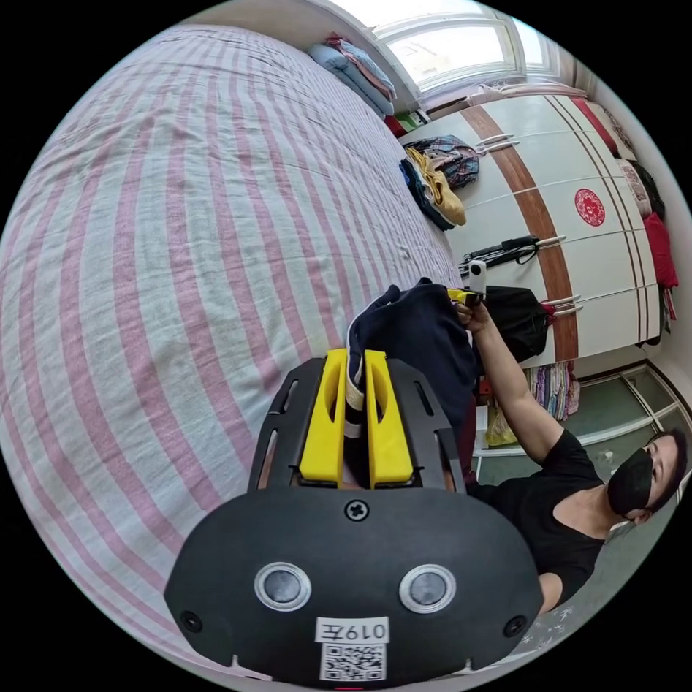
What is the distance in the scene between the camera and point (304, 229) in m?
0.21

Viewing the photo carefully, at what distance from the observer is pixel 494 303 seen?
5.123ft

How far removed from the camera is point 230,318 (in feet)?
0.45

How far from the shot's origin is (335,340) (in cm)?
21.9

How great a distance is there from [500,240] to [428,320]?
74.56 inches

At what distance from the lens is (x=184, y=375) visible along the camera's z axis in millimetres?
105

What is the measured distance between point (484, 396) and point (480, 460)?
31.88 inches

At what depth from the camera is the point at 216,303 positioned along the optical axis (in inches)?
5.12

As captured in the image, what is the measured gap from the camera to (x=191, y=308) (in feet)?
0.38

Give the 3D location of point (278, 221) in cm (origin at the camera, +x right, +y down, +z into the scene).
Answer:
(-7.0, -12.8, 18.3)

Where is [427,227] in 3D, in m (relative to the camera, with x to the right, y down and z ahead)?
(0.344, -0.509, 0.760)

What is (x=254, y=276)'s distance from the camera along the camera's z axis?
6.19 inches

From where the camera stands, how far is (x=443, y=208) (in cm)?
77.4

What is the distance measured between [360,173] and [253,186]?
0.33 meters

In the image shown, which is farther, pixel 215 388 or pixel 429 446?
pixel 215 388

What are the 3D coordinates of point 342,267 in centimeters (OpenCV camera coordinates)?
(-0.5, -9.7, 24.3)

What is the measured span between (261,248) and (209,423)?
0.485ft

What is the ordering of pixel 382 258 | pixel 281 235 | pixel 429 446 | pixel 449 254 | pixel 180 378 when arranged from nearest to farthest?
pixel 429 446 → pixel 180 378 → pixel 281 235 → pixel 382 258 → pixel 449 254

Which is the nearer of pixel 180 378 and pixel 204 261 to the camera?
pixel 180 378

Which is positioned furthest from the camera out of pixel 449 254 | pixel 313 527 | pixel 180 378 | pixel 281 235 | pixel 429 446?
pixel 449 254

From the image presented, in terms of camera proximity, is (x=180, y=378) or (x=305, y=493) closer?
(x=305, y=493)

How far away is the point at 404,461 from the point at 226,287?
15.8cm
